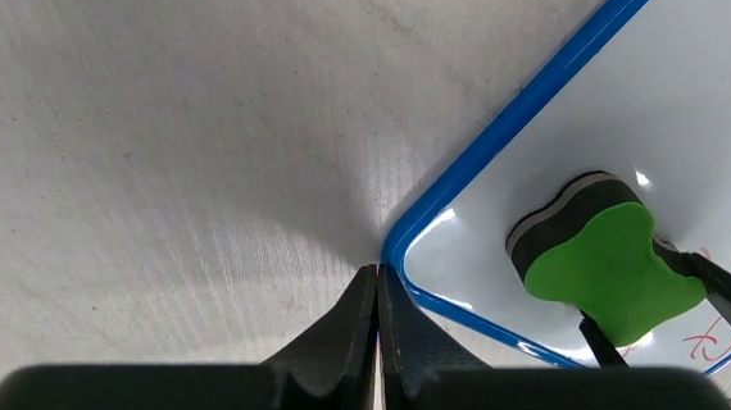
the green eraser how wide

The real-world width of the green eraser is close to 35 mm.

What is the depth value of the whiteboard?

The whiteboard appears at a camera distance of 141 mm.

